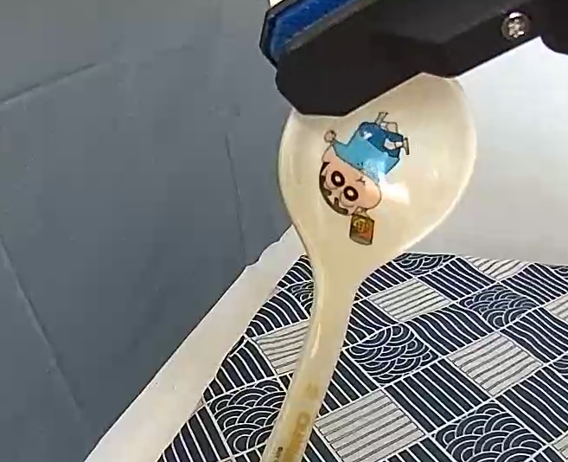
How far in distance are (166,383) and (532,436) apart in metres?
0.357

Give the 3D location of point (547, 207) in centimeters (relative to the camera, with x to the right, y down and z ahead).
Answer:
(45.6, -6.3, 85.2)

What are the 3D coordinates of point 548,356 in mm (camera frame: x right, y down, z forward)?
(265, 110, 473)

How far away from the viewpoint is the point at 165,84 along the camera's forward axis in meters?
0.548

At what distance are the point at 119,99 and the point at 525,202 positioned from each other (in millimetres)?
688

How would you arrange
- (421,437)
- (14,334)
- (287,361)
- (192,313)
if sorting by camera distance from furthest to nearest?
(192,313) → (287,361) → (421,437) → (14,334)

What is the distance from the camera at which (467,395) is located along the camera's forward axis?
1.450 feet

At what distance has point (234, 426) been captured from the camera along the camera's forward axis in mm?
447

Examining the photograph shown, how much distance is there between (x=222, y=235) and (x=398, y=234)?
0.559 metres

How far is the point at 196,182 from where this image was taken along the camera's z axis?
23.72 inches

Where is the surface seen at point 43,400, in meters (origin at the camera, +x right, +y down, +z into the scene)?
(-0.193, 0.129, 0.379)

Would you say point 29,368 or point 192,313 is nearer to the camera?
point 29,368

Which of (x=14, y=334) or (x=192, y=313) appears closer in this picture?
(x=14, y=334)

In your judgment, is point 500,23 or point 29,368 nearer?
point 500,23

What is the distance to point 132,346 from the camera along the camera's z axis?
0.493 meters

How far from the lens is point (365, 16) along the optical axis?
80mm

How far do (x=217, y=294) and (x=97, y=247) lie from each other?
8.81 inches

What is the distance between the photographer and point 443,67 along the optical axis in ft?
0.257

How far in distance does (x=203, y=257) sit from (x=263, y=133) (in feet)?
0.785

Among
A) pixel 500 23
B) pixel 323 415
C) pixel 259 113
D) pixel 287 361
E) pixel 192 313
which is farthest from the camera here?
pixel 259 113

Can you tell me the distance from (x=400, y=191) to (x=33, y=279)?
1.151ft

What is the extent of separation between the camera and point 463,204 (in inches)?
35.75

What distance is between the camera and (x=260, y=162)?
29.64 inches
